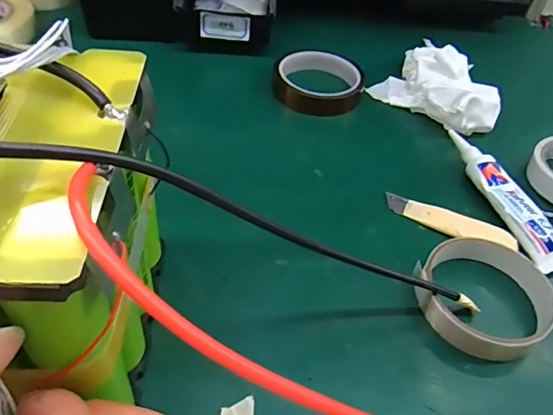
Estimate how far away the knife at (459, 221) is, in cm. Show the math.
Edges: (387, 202), (518, 246)
Physical span across the line of sight ≈ 10.5 cm
Span in the image = √((518 - 387)² + (246 - 202)²) = 138 px
Focal length ≈ 480 px
Distance = focal length × physical span / span in the image = 480 × 10.5 / 138 = 36.5 cm
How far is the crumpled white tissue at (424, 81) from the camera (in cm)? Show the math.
Edges: (378, 83), (492, 130)
Physical span across the line of sight ≈ 11.9 cm
Span in the image = √((492 - 378)² + (130 - 83)²) = 123 px
Distance = focal length × physical span / span in the image = 480 × 11.9 / 123 = 46.4 cm
